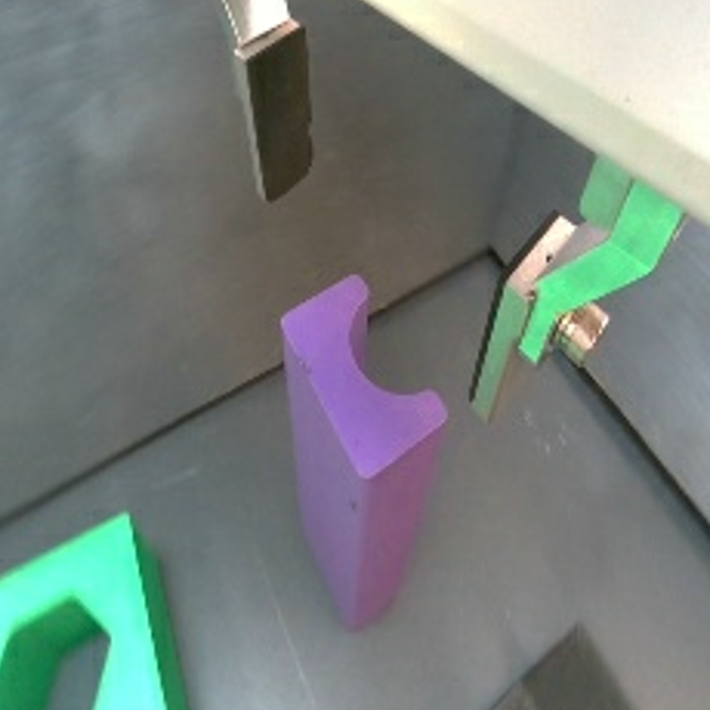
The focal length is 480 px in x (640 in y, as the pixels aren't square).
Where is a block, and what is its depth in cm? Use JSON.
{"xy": [365, 452], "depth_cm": 15.6}
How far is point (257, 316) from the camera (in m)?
0.334
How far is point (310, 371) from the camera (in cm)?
16.9
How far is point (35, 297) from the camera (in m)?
0.281
